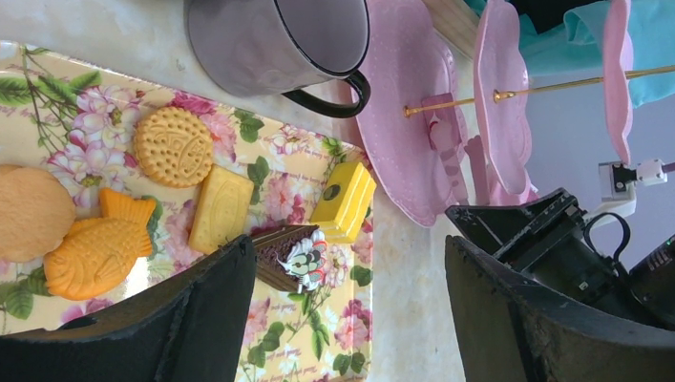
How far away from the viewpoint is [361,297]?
379 mm

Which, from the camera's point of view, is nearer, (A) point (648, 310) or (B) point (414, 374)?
(A) point (648, 310)

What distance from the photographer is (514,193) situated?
401 mm

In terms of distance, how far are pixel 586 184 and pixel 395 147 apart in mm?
471

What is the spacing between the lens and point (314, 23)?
11.46 inches

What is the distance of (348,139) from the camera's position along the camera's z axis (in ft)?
1.279

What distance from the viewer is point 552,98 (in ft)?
2.504

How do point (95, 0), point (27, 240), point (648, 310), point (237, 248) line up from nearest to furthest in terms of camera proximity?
point (237, 248), point (27, 240), point (95, 0), point (648, 310)

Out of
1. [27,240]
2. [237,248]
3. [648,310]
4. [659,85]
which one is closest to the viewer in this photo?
[237,248]

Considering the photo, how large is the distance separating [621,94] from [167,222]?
0.331 meters

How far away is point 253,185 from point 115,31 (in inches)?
4.79

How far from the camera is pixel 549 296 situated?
0.090m

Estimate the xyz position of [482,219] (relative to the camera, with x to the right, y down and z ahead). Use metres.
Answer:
(0.150, 0.029, 0.422)

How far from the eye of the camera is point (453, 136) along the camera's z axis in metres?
0.506

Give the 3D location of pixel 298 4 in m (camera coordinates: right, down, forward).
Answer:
(-0.027, -0.130, 0.288)

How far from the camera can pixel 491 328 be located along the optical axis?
0.327ft

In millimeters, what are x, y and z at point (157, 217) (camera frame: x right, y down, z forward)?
(-105, 15, 242)

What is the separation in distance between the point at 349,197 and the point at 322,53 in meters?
0.117

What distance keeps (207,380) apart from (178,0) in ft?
0.812

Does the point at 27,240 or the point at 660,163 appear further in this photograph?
the point at 660,163

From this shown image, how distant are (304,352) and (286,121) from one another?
0.185 m

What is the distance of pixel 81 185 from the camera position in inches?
8.41

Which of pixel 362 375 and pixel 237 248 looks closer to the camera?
pixel 237 248
